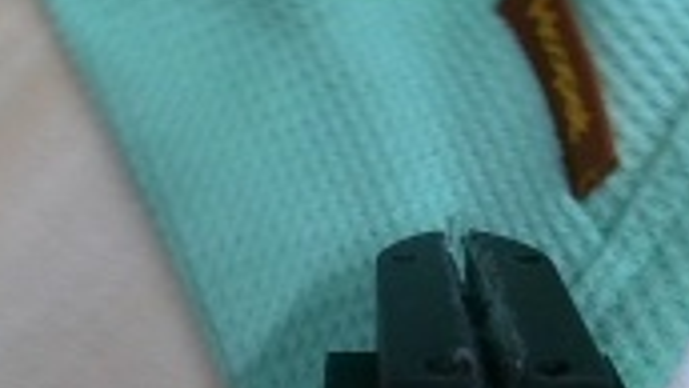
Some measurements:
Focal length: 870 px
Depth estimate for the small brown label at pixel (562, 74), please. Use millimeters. Around 104 millimeters
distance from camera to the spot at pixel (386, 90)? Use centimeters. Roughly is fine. Around 10 centimeters
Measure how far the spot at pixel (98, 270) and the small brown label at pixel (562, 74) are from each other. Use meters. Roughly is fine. Around 0.07 meters
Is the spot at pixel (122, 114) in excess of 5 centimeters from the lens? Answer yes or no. Yes
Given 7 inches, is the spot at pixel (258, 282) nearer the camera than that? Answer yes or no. Yes
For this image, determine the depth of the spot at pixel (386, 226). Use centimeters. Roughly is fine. Around 10 centimeters
